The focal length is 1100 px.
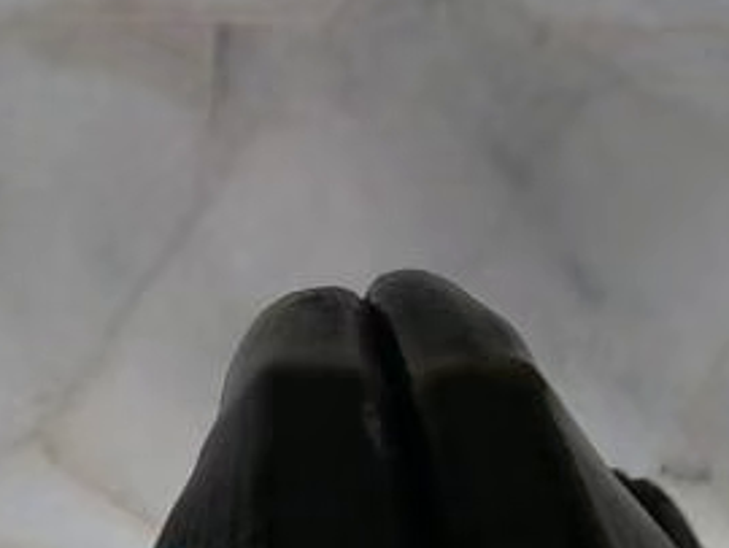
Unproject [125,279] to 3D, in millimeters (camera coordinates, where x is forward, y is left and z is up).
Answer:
(679, 148, -4)

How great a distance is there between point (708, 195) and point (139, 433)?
376 millimetres

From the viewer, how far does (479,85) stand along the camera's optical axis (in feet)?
2.25

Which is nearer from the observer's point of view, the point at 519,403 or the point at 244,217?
the point at 519,403

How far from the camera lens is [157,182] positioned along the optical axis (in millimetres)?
680

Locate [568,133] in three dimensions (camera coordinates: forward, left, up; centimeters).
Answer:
(68.7, -12.4, 8.6)

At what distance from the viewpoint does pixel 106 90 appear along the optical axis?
0.68 m

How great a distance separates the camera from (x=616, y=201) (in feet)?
2.25

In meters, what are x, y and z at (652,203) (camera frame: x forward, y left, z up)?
(0.686, -0.173, 0.043)

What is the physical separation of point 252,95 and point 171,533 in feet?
2.05

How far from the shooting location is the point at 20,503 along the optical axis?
673 mm

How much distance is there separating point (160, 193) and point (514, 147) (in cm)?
21.9

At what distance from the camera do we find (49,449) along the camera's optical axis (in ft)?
2.21

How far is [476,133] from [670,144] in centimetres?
11.8

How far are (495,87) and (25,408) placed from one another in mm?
351

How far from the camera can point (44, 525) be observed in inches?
26.50

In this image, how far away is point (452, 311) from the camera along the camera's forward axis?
0.284 feet

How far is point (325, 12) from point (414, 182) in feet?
0.39

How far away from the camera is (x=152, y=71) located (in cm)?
68.2

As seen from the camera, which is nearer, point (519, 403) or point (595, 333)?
point (519, 403)

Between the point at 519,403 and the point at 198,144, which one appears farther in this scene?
the point at 198,144
